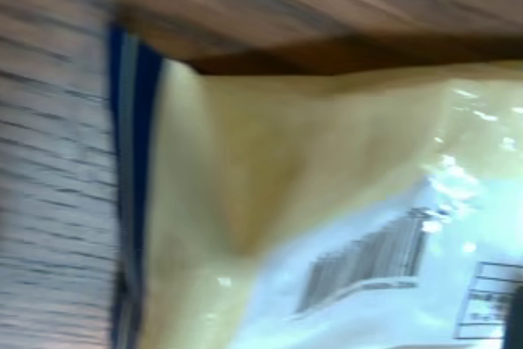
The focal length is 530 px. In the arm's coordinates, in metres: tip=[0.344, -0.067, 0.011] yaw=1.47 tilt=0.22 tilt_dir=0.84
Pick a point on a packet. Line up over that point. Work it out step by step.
Packet: pixel (351, 204)
Going straight down, the gripper lands at: (227, 316)
Offset right in the picture ≈ 0.019 m
Offset up in the picture ≈ 0.026 m
Picture right, in the arm's axes = (cos(yaw), sin(yaw)) = (cos(1.47), sin(1.47)) = (0.101, 0.995)
Picture up, in the arm's axes = (-sin(yaw), cos(yaw)) = (-0.995, 0.101)
Move = offset right * picture right + offset up * picture up = 0.019 * (0.101, 0.995) + 0.026 * (-0.995, 0.101) = (-0.024, 0.022) m
Goal = tip + move = (0.344, -0.067) + (-0.024, 0.022) = (0.320, -0.045) m
Length of the move = sqrt((-0.024)^2 + 0.022^2) = 0.033 m
Lined up before moving (within 0.02 m)? 0.033 >= 0.02, so no
